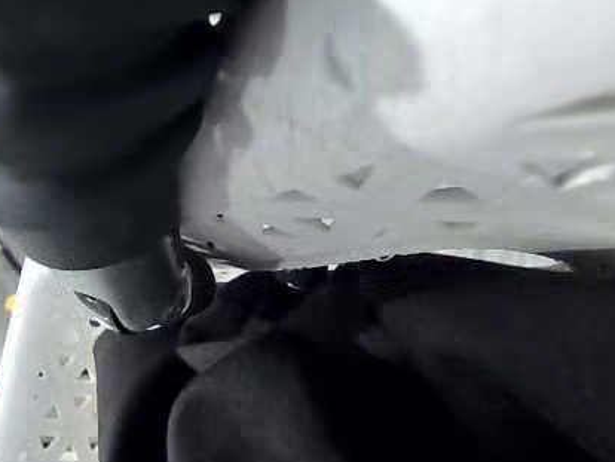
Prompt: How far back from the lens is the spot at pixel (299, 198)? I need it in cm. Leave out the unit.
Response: 6.5

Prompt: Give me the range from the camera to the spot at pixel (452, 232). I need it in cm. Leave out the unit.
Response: 7.1

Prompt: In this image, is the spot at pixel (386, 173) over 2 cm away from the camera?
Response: yes

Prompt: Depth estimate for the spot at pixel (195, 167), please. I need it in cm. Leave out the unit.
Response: 6.8

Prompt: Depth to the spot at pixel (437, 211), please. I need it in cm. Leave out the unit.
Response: 6.5

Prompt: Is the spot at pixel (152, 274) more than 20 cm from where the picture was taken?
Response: no

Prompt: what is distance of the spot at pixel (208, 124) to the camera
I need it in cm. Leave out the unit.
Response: 6.2

